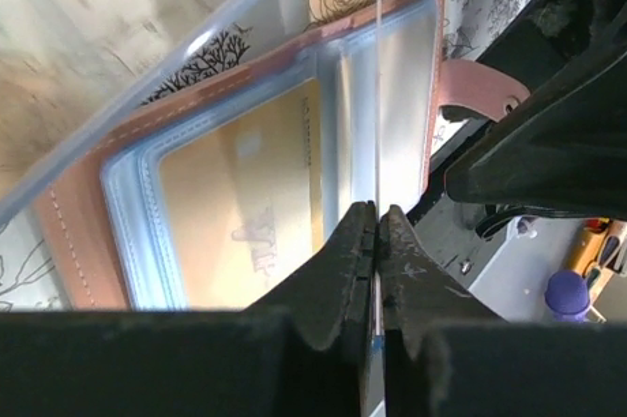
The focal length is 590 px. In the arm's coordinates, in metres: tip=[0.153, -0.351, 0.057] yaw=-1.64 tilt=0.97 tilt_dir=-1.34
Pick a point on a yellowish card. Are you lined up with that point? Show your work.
Yellowish card: at (237, 198)
Where the gripper would land if it went straight down: (255, 156)
Error right in the image ≈ -0.008 m
Error up in the image ≈ -0.010 m
Image right, in the arm's axes = (cos(yaw), sin(yaw)) = (cos(-1.64), sin(-1.64)) = (-0.069, -0.998)
Image up, in the arm's axes = (-sin(yaw), cos(yaw)) = (0.998, -0.069)
Move = error right · image right + error up · image up = -0.008 · (-0.069, -0.998) + (-0.010) · (0.998, -0.069) = (-0.009, 0.009) m
Target = tip + move = (0.153, -0.351) + (-0.009, 0.009) = (0.144, -0.342) m
Length of the move = √((-0.009)² + 0.009²) = 0.013 m
Lined up (within 0.02 m)? 0.013 < 0.02, so yes
